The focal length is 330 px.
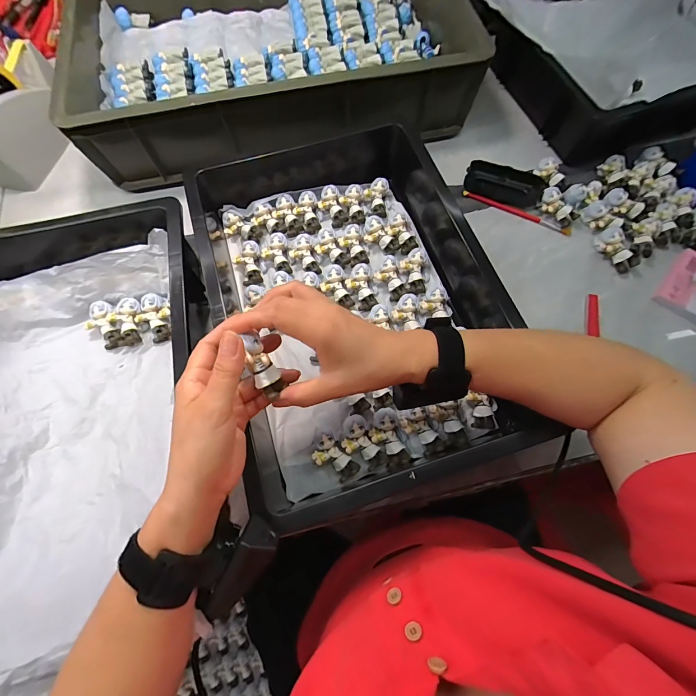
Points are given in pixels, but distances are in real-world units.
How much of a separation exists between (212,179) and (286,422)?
1.140ft

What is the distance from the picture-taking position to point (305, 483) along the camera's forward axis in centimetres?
35.7

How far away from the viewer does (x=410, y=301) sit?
41.4 centimetres

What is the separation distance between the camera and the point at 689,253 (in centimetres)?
39.0

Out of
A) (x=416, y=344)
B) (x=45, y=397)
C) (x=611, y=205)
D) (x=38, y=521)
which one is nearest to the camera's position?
(x=416, y=344)

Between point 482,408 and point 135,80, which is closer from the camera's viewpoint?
point 482,408

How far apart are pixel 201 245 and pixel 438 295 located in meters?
0.287

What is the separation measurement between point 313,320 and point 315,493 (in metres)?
0.204

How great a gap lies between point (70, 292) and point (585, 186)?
0.687 m

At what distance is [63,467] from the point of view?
354 millimetres

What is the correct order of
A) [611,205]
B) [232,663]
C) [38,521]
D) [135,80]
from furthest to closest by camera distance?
[232,663]
[135,80]
[611,205]
[38,521]

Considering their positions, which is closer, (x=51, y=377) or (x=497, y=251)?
(x=51, y=377)

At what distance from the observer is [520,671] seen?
6.69 inches

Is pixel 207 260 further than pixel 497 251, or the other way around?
pixel 497 251

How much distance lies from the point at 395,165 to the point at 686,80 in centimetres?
49.5

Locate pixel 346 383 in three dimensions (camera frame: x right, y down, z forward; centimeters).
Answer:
(-0.1, 2.8, 26.1)

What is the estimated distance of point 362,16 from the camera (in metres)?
0.553

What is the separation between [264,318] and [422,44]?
58.4 cm

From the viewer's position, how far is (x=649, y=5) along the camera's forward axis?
0.555 metres

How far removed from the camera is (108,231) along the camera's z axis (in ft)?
1.445

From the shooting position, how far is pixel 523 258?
0.461 metres

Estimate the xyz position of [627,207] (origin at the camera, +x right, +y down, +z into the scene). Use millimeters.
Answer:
(365, -184, 430)

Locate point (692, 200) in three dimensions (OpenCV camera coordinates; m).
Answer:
(0.419, -0.179, 0.401)
